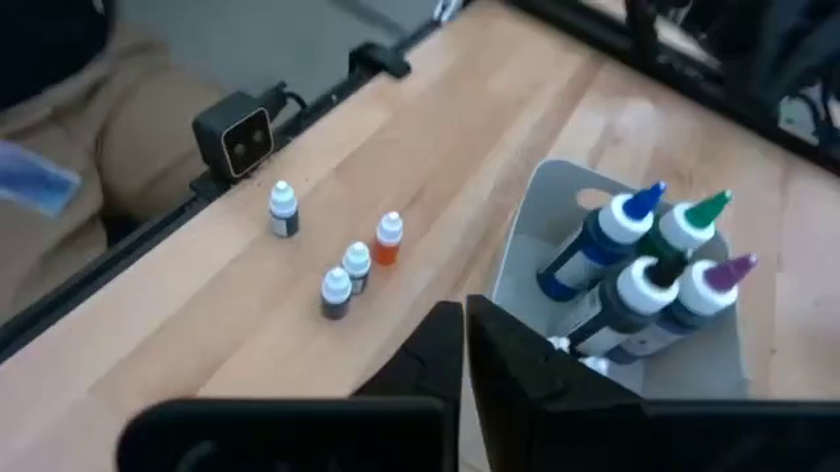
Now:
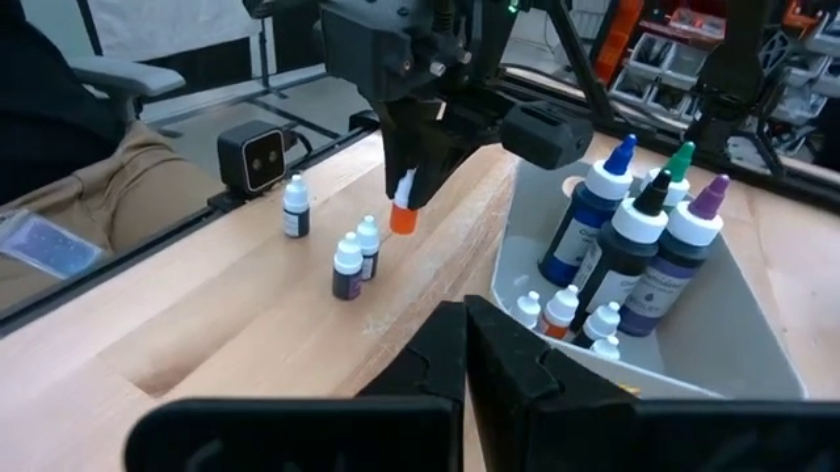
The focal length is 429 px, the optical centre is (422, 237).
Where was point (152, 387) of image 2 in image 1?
hidden
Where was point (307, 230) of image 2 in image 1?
[297, 228]
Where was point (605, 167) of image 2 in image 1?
[624, 207]
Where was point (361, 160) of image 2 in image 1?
[359, 122]
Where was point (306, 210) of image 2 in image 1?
[294, 214]
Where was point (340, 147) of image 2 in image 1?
[338, 99]
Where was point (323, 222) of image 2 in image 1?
[315, 215]
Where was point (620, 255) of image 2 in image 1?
[619, 316]
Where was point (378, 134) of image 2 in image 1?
[382, 79]
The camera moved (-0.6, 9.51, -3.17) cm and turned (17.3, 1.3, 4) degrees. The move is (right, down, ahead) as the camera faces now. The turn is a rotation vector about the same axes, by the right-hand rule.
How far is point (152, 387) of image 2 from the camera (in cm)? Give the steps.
Same point in image 1: hidden, so can't triangulate
Depth ≈ 21.2 cm
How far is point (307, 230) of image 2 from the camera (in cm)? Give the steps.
Same point in image 1: (297, 228)
Lens distortion: small
Corrected for the turn = (297, 228) rotated by (-17.3, -1.3, -4) degrees = (285, 371)
Parallax in y = 371 - 230 = 141 px
Pixels from centre = 371 - 237 = 134 px
Depth = (focal length * move down - pixels from centre * move ahead) / parallax = (429 * 9.51 - 134 * (-3.17)) / 141 = (4079.79 - (-424.78)) / 141 = 4504.57 / 141 = 31.9 cm
